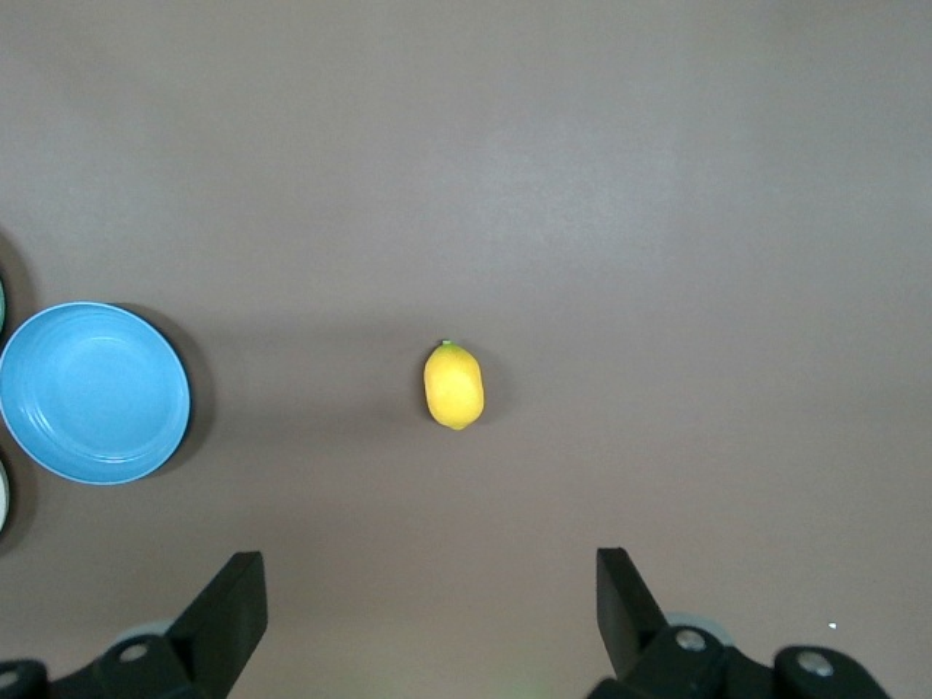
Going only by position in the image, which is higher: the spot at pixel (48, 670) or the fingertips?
the fingertips
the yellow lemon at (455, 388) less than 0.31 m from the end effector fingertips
no
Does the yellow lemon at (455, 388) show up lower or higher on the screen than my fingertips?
higher
